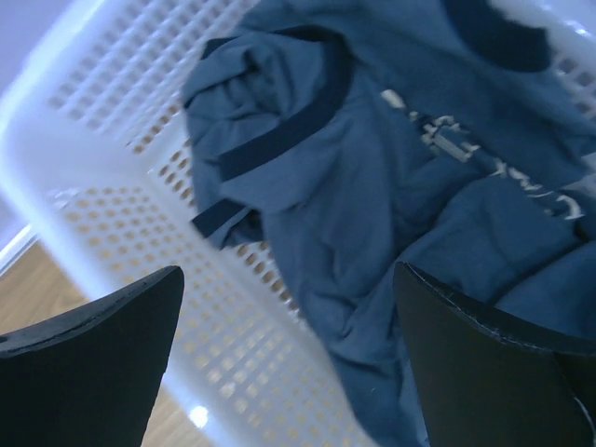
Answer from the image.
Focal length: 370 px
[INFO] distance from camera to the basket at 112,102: 9.8in.
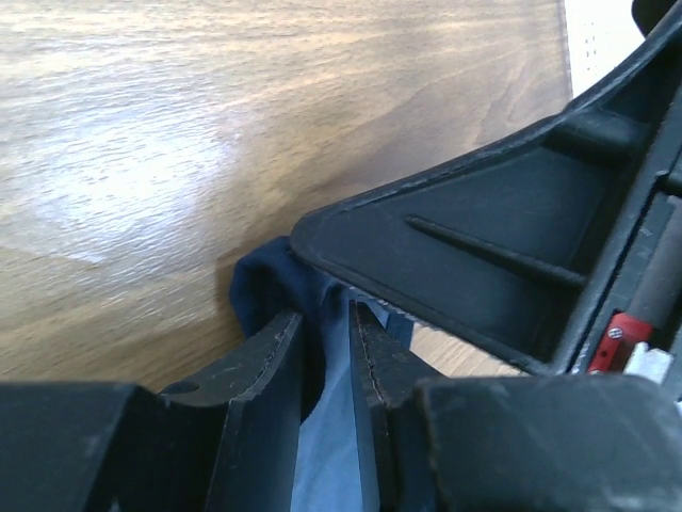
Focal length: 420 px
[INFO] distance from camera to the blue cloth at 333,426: 6.4in.
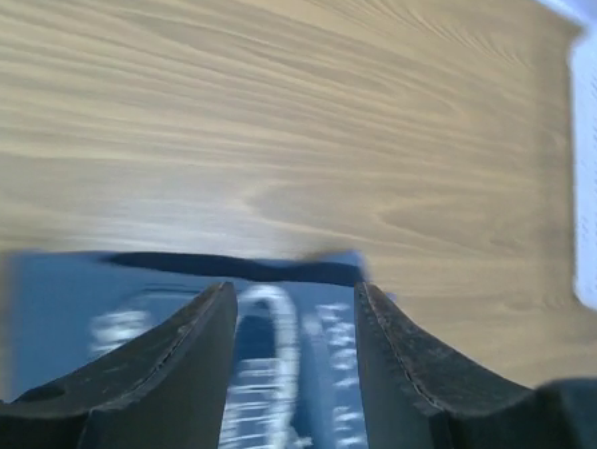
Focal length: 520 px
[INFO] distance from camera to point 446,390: 2.8in.
